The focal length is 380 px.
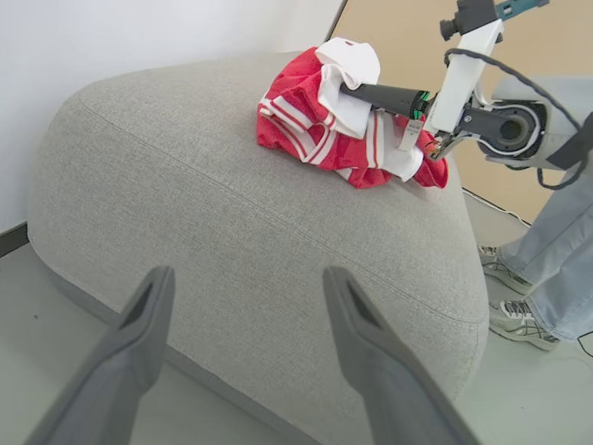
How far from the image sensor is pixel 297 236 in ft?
1.185

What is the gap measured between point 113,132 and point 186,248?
143 mm

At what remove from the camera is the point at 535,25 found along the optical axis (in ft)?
4.731

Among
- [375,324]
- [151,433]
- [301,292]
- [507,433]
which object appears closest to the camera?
[375,324]

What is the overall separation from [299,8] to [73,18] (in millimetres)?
824

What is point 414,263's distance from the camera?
14.92 inches

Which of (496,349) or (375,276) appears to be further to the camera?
(496,349)

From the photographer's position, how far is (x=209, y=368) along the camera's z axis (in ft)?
1.401

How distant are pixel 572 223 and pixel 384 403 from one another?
1.205 meters

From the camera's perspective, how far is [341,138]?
0.380 meters

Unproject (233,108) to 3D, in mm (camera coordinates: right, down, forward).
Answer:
(-75, -138, 445)

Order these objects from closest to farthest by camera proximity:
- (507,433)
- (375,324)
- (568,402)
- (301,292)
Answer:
(375,324) < (301,292) < (507,433) < (568,402)

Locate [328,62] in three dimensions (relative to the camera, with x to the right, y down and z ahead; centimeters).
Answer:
(3.1, -15.3, 36.2)

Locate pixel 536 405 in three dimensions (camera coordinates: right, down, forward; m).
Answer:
(0.523, 0.399, 0.842)

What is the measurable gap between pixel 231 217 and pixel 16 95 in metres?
0.330

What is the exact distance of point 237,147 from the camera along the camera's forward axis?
1.280ft

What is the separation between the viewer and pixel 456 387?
0.384m

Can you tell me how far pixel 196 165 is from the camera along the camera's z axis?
0.366m

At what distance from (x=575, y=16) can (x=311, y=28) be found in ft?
3.148

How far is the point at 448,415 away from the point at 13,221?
2.171ft

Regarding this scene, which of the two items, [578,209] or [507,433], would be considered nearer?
[507,433]

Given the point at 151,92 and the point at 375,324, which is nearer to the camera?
the point at 375,324

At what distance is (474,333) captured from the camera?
379 millimetres
